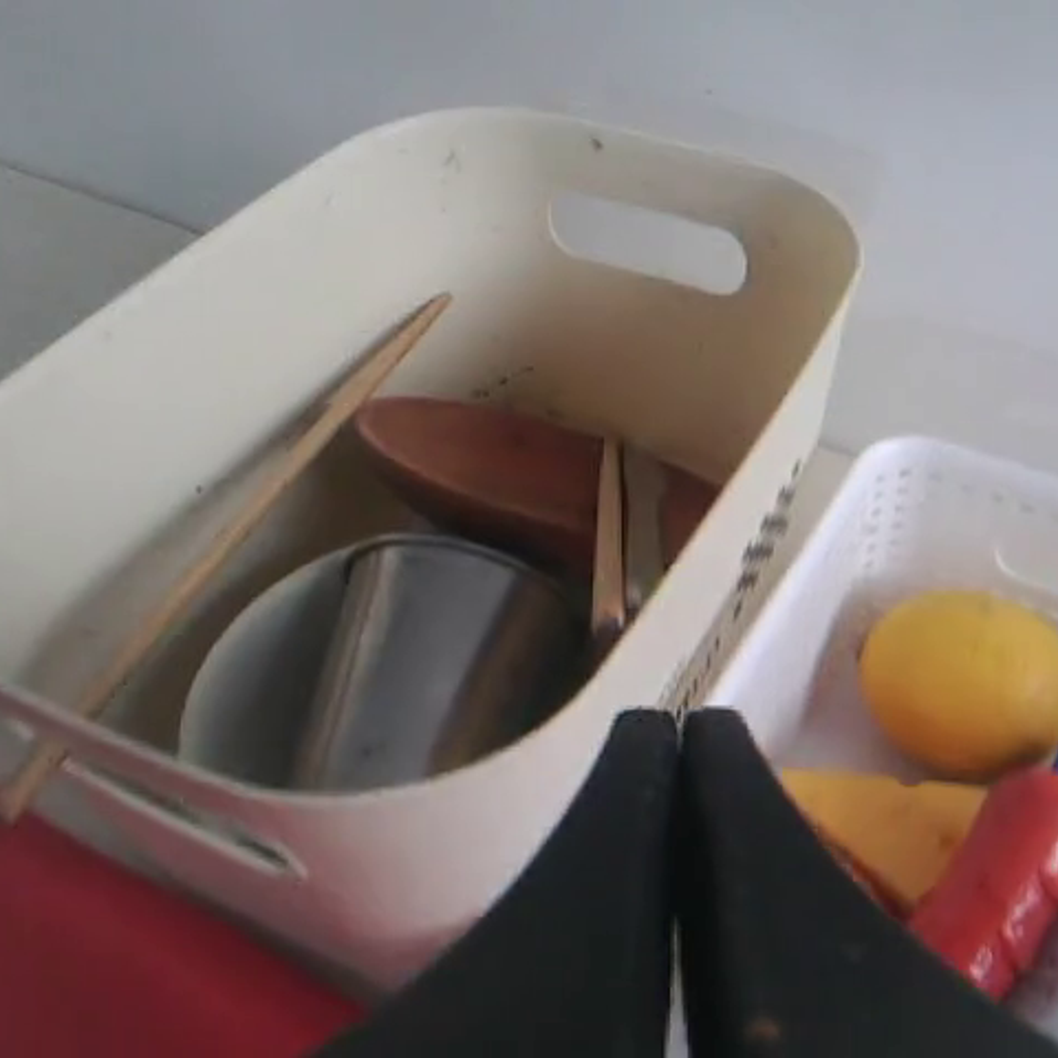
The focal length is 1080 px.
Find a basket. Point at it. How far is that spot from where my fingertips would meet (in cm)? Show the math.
Where the fingertips would meet: at (685, 792), depth ≈ 12.0 cm
Basket: at (580, 241), depth ≈ 39.6 cm
Forward = object depth - fingertip depth = 39.6 - 12.0 = 27.6 cm
Right of the fingertips ≈ -3.5 cm
Down from the fingertips ≈ -12.3 cm
Distance = √(forward² + right² + down²) = √(27.6² + (-3.5)² + (-12.3)²) = 30.4 cm
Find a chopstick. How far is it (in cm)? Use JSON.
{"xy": [18, 792], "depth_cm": 23.7}
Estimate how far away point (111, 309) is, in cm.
29.1
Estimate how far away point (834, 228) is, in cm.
32.1
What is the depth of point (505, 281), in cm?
40.1
